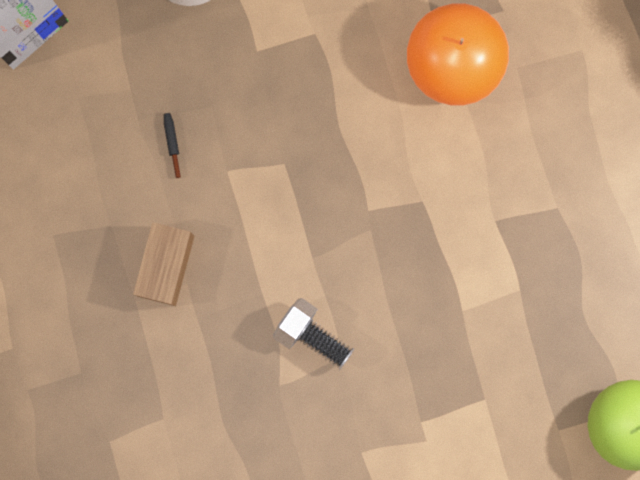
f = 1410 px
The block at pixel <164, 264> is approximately 1.2 inches in width.
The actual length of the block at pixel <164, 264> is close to 2.1 inches.
